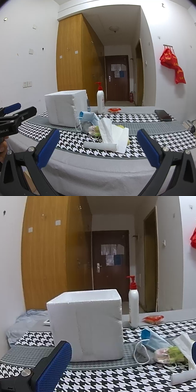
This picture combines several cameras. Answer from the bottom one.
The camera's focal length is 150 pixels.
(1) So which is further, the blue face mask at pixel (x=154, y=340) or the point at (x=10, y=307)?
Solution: The point at (x=10, y=307).
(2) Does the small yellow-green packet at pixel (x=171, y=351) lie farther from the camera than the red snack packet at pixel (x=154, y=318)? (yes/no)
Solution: No.
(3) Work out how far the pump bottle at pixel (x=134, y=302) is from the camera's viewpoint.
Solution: 524 millimetres.
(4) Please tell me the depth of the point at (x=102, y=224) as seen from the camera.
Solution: 3827 millimetres.
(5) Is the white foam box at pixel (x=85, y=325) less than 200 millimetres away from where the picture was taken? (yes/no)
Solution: No.
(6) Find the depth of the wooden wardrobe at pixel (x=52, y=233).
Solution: 1487 millimetres.
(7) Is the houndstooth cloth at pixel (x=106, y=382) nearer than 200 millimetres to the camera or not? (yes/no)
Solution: No.
